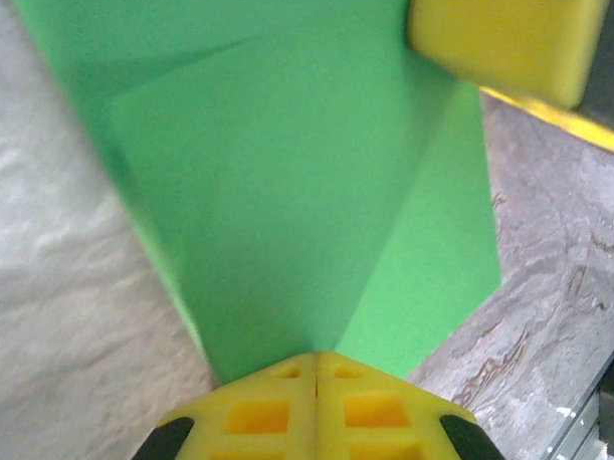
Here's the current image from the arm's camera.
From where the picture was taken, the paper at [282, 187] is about 8.0 cm away.
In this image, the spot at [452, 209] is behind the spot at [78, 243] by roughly 5.3 cm.
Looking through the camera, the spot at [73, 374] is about 6.5 cm away.
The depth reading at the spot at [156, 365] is 7.2 cm.
